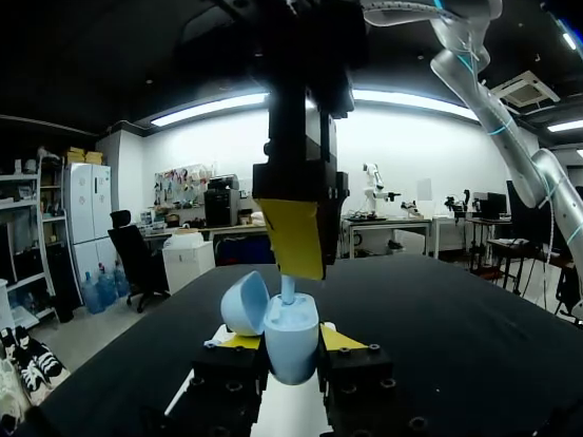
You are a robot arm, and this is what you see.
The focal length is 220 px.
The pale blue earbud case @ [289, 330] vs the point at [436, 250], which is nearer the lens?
pale blue earbud case @ [289, 330]
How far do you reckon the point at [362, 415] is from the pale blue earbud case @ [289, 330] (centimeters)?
5
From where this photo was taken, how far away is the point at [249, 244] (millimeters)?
2752
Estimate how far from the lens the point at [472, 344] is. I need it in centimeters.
17
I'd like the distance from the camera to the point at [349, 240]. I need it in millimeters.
2332
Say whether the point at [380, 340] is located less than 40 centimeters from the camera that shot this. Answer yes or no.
Yes
